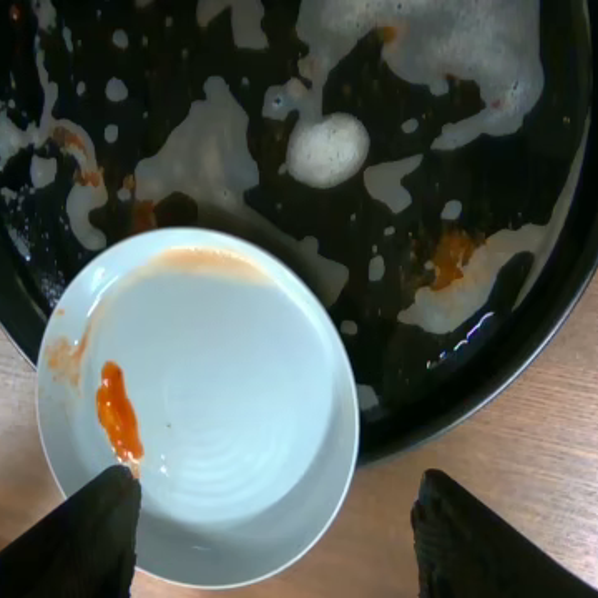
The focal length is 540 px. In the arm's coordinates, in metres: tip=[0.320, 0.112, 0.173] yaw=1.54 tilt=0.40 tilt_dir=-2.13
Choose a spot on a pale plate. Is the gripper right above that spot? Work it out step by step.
Pale plate: at (213, 329)
Going straight down, the gripper lands at: (402, 290)
Gap right in the picture: about -0.096 m
Gap up in the picture: about -0.027 m
Picture right, in the arm's axes = (cos(yaw), sin(yaw)) = (cos(1.54), sin(1.54)) = (0.031, 1.000)
Picture up, in the arm's axes = (-sin(yaw), cos(yaw)) = (-1.000, 0.031)
Move = gap right * picture right + gap up * picture up = -0.096 * (0.031, 1.000) + (-0.027) * (-1.000, 0.031) = (0.024, -0.097) m
Goal = tip + move = (0.320, 0.112) + (0.024, -0.097) = (0.344, 0.015) m
Distance to move = sqrt(0.024^2 + (-0.097)^2) = 0.100 m
Lined up (within 0.02 m)? 0.100 >= 0.02, so no
